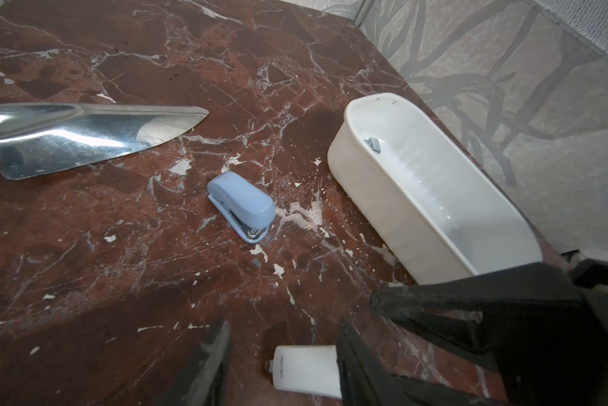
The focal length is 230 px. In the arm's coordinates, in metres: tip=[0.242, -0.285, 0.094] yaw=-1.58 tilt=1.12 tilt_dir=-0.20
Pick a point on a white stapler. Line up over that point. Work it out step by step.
White stapler: at (304, 367)
Spot straight below the gripper: (235, 351)
Error right in the image ≈ 0.037 m
Error up in the image ≈ -0.010 m
Image right, in the arm's axes = (cos(yaw), sin(yaw)) = (cos(-1.58), sin(-1.58)) = (-0.009, -1.000)
Image up, in the arm's axes = (-sin(yaw), cos(yaw)) = (1.000, -0.009)
Move = error right × image right + error up × image up = 0.037 × (-0.009, -1.000) + (-0.010) × (1.000, -0.009) = (-0.010, -0.037) m
New position = tip + move = (0.242, -0.285) + (-0.010, -0.037) = (0.232, -0.322) m
Length of the move = √((-0.010)² + (-0.037)²) = 0.038 m
Already lined up (within 0.02 m)? 0.038 ≥ 0.02, so no
